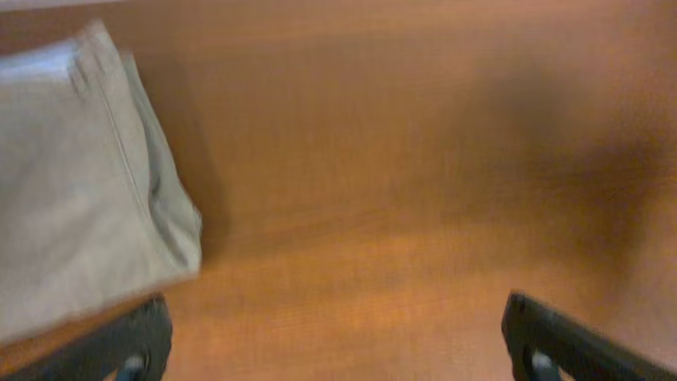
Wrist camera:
measured depth of the folded khaki trousers seen at (73,181): 27.0 cm
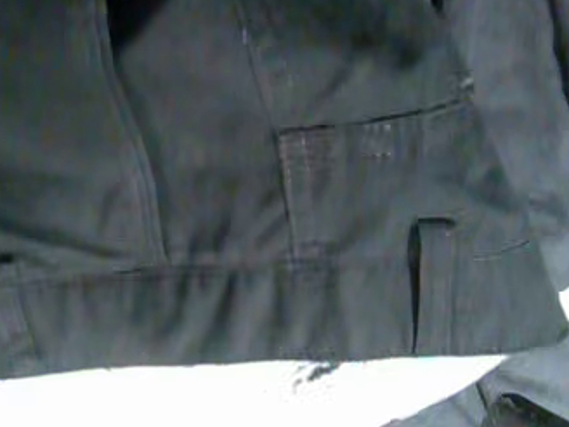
measured depth of the waistband seen at (241,278): 23.4 cm
